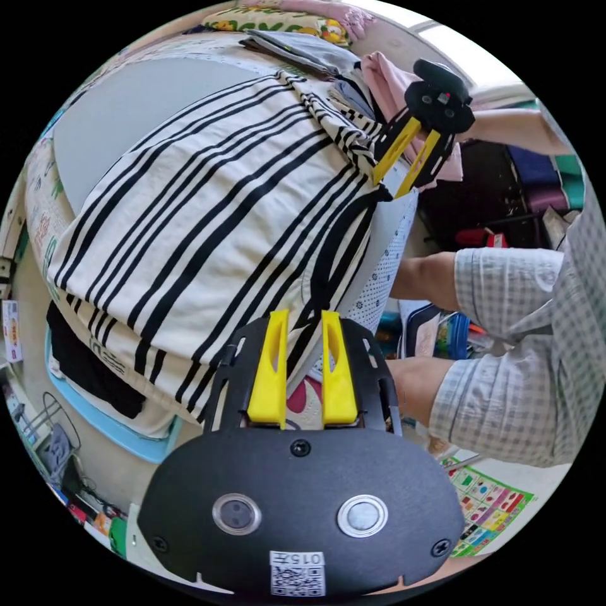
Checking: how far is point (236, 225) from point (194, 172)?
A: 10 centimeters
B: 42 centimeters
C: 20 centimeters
A
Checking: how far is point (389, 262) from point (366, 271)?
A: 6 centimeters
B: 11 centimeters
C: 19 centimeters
A
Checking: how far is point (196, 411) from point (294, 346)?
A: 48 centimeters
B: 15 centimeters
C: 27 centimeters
B
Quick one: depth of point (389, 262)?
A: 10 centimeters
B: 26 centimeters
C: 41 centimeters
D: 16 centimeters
B
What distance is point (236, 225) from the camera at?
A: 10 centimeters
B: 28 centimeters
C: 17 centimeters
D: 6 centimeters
C
